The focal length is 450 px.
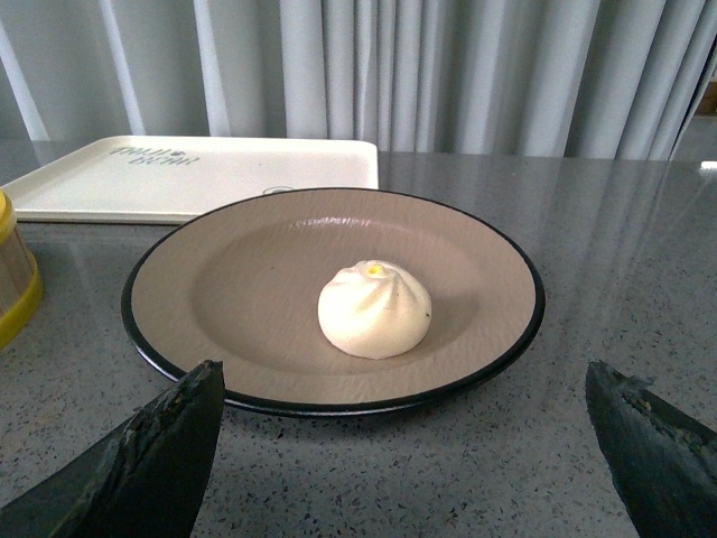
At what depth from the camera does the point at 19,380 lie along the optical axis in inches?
9.26

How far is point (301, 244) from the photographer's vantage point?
1.032ft

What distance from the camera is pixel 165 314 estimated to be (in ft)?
0.708

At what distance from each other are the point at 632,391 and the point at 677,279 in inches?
12.56

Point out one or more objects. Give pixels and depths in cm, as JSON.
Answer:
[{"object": "cream-white bun", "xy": [375, 311], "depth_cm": 20.7}, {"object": "tan plate", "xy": [225, 280], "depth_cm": 26.9}]

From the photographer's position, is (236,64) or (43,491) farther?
(236,64)

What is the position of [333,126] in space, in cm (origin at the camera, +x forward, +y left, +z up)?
(62.6, 3.6, 20.9)

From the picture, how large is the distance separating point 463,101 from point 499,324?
0.494m

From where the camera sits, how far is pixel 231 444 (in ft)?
0.661

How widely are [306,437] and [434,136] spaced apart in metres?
0.528

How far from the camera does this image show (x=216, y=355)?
19.5 centimetres

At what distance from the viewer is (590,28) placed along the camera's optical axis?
1.786 ft

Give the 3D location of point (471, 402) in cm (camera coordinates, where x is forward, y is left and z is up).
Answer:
(22.5, -5.7, -6.5)

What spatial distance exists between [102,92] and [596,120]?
716 millimetres

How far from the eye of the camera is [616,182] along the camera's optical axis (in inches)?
21.36

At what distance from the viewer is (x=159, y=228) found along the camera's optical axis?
1.309 ft

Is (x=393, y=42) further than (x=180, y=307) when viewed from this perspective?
Yes
